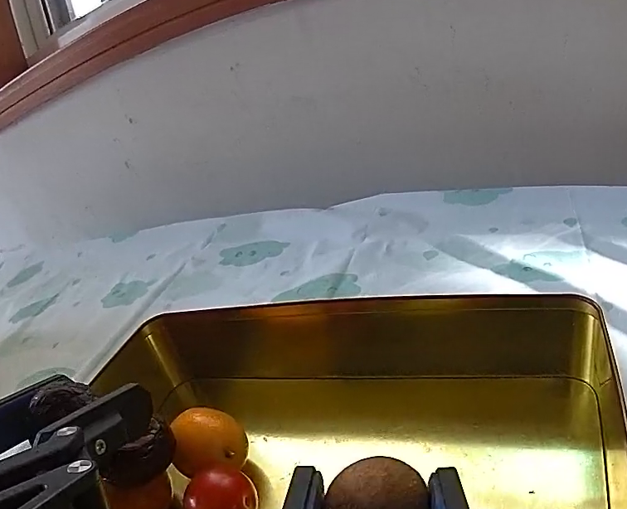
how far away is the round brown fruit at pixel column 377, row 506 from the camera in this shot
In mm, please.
101 mm
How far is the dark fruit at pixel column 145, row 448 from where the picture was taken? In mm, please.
188 mm
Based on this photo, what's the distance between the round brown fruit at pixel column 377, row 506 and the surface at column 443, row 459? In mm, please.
108 mm
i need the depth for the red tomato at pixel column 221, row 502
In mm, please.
180 mm
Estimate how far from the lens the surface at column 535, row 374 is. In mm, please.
218 mm
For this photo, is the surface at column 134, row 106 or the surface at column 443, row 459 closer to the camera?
The surface at column 443, row 459
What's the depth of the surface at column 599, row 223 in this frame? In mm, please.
339 mm
